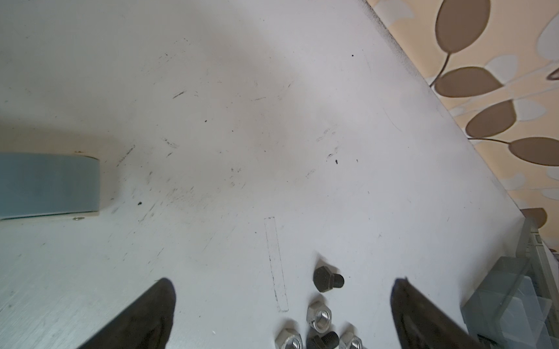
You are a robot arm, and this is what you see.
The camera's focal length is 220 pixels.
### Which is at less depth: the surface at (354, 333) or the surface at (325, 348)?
the surface at (325, 348)

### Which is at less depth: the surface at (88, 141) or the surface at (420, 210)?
the surface at (88, 141)

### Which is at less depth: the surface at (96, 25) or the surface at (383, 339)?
the surface at (96, 25)

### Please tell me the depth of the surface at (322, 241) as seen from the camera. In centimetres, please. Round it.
around 26 cm

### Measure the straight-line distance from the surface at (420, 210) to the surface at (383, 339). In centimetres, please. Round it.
around 19 cm

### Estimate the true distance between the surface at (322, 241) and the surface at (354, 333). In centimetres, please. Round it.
around 11 cm

